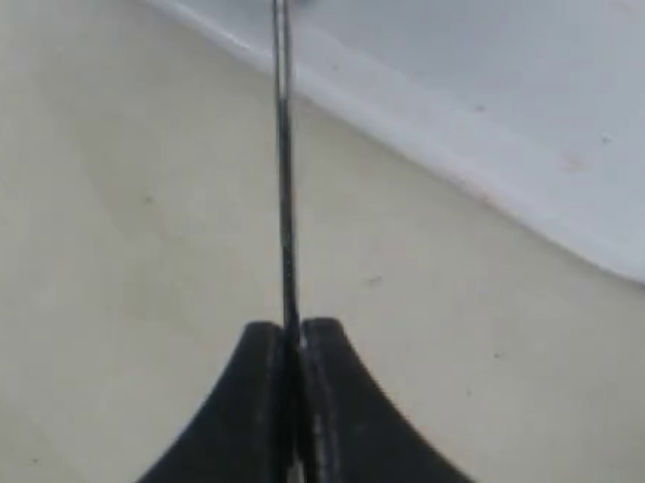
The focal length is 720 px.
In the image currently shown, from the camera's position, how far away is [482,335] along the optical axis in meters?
0.203

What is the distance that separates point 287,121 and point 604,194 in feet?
0.287

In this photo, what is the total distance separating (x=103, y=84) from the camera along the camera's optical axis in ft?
0.756

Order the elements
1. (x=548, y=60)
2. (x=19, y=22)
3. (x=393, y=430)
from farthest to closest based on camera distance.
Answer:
(x=19, y=22) > (x=548, y=60) > (x=393, y=430)

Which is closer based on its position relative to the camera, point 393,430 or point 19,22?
point 393,430

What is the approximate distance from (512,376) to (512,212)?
0.046 m

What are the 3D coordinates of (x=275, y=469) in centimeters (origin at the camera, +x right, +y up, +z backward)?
(-0.5, -2.5, -8.2)

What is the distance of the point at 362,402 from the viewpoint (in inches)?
3.56

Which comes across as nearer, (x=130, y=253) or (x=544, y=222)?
(x=544, y=222)

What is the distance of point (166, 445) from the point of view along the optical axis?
24.2 centimetres

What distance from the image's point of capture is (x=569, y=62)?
18.4 centimetres

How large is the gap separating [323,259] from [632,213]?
8.3 centimetres

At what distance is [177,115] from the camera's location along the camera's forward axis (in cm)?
22.4

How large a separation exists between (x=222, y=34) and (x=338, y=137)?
4.7 centimetres

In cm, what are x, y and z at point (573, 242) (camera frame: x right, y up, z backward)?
(6.3, 0.0, -18.6)

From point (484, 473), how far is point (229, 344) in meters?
0.082

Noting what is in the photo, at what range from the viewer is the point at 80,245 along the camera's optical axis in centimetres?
24.2

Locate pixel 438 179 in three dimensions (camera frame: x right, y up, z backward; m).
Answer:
(0.032, 0.017, -0.201)

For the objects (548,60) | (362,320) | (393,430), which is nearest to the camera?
(393,430)

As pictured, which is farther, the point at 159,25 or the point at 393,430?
the point at 159,25

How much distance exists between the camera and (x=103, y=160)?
234 millimetres

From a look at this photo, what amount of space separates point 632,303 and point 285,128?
0.337 feet

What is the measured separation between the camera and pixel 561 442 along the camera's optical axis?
0.201 metres
